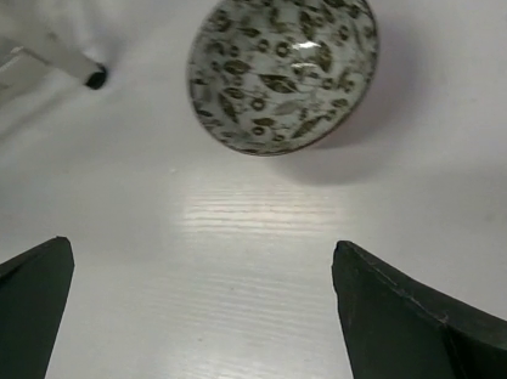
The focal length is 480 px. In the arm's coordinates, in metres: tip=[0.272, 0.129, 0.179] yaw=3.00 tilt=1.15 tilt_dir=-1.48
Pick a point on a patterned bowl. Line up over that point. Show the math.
Patterned bowl: at (283, 61)
Spot straight below the gripper: (337, 274)
Gap right in the image ≈ -0.027 m
Gap up in the image ≈ 0.144 m
Image right, in the arm's axes = (cos(yaw), sin(yaw)) = (cos(3.00), sin(3.00)) = (-0.990, 0.141)
Image up, in the arm's axes = (-sin(yaw), cos(yaw)) = (-0.141, -0.990)
Move = gap right · image right + gap up · image up = -0.027 · (-0.990, 0.141) + 0.144 · (-0.141, -0.990) = (0.006, -0.146) m
New position = tip + move = (0.272, 0.129) + (0.006, -0.146) = (0.278, -0.017) m
Distance to move = √(0.006² + (-0.146)²) = 0.146 m
Lined up before moving (within 0.02 m)? 0.146 ≥ 0.02, so no
